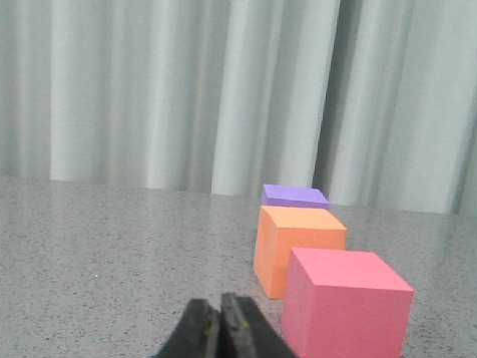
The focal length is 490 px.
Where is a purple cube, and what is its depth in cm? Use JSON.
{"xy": [285, 196], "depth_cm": 48.5}
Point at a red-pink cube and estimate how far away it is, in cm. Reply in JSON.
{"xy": [348, 303], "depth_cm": 28.5}
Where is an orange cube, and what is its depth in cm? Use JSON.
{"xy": [285, 228], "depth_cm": 37.9}
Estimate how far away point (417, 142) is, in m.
0.726
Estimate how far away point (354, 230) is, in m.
0.603
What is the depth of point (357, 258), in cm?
32.9
